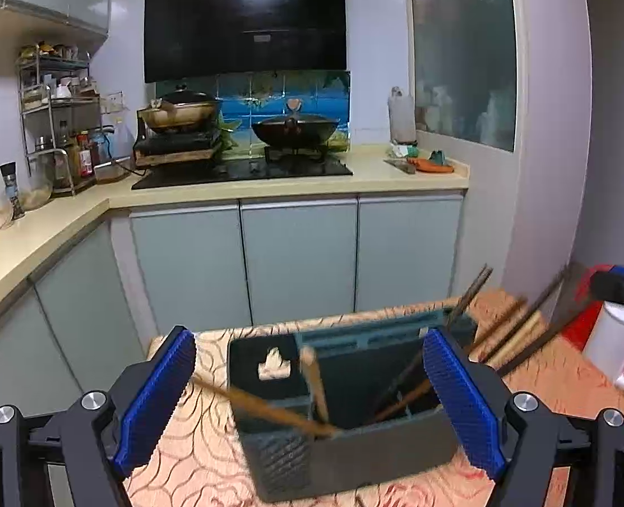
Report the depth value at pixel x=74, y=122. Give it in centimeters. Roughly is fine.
111
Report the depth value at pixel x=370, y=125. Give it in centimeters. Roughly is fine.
150
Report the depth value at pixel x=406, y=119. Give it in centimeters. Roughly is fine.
140
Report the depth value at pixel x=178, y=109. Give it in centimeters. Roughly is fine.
103
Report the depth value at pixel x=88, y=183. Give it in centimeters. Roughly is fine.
110
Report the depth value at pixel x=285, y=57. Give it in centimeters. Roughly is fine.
123
